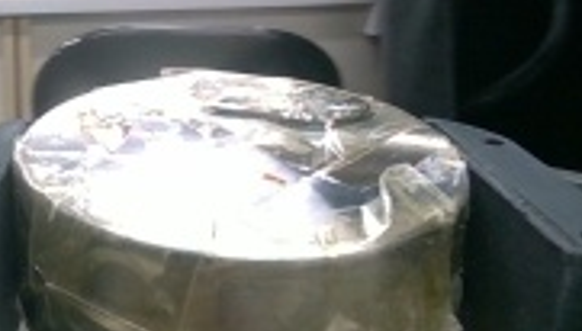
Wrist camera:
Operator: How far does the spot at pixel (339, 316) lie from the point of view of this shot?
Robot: 7.2 centimetres
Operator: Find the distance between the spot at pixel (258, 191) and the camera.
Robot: 8.0 centimetres
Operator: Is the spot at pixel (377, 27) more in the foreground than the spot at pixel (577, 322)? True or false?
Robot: false
